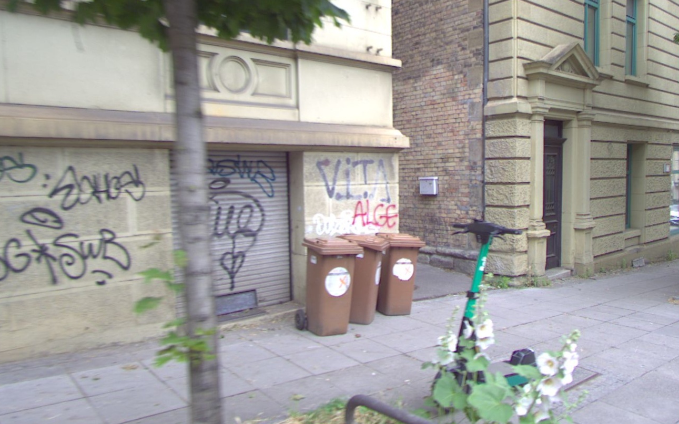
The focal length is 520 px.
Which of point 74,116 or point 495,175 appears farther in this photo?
point 495,175

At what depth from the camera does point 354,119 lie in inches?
246

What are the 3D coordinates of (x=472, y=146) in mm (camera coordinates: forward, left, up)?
(9136, -2336, 1112)

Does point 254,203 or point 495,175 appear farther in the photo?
point 495,175

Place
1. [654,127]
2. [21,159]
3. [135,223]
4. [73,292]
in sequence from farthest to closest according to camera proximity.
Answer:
[654,127] > [135,223] > [73,292] > [21,159]

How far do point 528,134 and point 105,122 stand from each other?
6600mm

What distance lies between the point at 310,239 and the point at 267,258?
841 millimetres

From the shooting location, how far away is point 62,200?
4.25 meters

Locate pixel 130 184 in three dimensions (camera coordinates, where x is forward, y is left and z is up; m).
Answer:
(4.59, 1.83, 0.23)

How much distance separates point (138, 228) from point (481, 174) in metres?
6.16

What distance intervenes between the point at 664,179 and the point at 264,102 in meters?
11.0

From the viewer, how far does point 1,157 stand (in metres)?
3.93

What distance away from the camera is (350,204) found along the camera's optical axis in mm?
6232

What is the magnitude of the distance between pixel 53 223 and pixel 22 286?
20.3 inches

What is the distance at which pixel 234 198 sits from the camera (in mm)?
5598

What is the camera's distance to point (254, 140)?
530cm

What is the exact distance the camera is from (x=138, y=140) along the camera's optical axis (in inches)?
181

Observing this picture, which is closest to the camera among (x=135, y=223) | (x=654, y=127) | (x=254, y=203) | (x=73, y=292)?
(x=73, y=292)

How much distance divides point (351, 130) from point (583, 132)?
228 inches

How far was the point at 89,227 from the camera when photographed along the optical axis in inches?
173

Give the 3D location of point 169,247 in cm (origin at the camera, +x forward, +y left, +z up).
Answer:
(480, 155, -31)

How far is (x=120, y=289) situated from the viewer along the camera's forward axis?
459 cm

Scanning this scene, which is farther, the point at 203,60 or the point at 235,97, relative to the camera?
the point at 235,97
